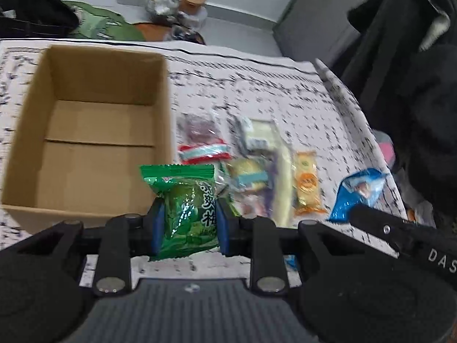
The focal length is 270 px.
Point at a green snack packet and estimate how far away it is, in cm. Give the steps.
Pixel: (186, 188)
Edge pixels: (176, 164), (185, 256)
Size in the image = sqrt((185 - 176)**2 + (256 - 164)**2) = 92 px
Actual size ~ 5.1 cm
Depth = focal length * actual size / size in the image = 270 * 5.1 / 92 = 15.0 cm
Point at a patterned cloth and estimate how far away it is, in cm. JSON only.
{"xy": [311, 107], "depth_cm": 48.0}
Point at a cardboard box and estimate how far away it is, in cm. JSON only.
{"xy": [94, 118], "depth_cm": 34.9}
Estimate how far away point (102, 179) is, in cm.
30.9
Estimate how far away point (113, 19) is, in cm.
115.7
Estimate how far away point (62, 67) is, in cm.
30.6
